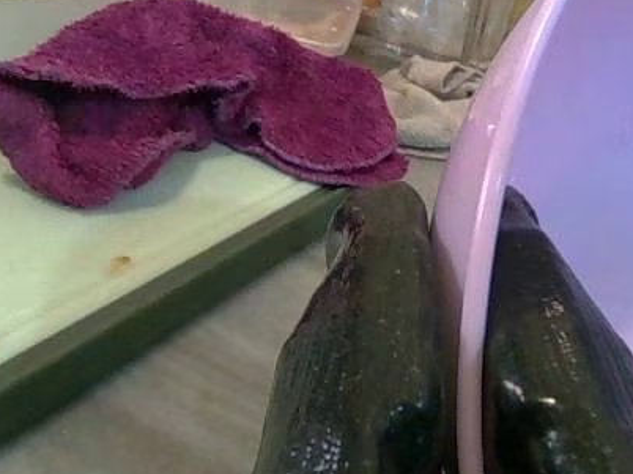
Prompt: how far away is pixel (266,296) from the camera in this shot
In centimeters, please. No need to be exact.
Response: About 28 cm from the camera.

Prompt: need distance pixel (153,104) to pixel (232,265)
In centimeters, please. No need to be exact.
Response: They're about 8 cm apart.

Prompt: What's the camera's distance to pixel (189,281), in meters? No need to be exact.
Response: About 0.25 m.

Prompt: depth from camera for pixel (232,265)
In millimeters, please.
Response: Around 267 mm.

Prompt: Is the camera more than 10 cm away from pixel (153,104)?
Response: yes

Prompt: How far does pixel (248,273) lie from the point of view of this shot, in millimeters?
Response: I'd estimate 279 mm.

